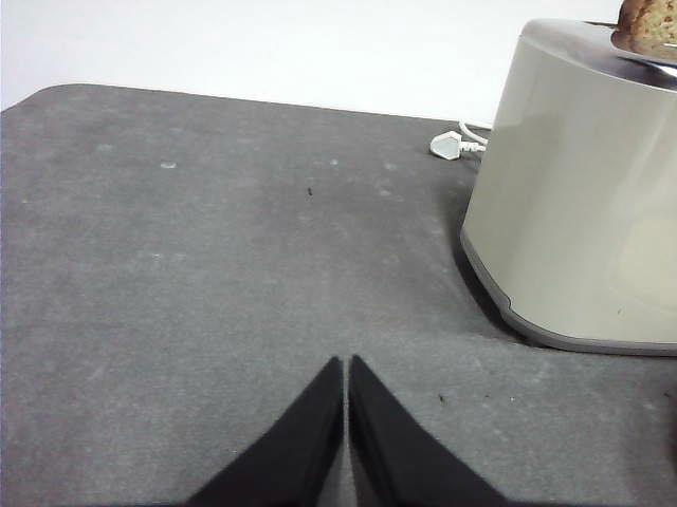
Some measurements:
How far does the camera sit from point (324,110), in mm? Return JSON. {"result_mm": 699}
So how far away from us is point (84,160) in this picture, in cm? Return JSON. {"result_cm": 47.2}
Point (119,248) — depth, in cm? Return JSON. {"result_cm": 35.7}
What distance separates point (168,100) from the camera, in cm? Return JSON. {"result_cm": 65.2}
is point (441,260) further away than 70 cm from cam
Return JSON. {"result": false}
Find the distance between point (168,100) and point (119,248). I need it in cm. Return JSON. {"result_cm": 36.5}
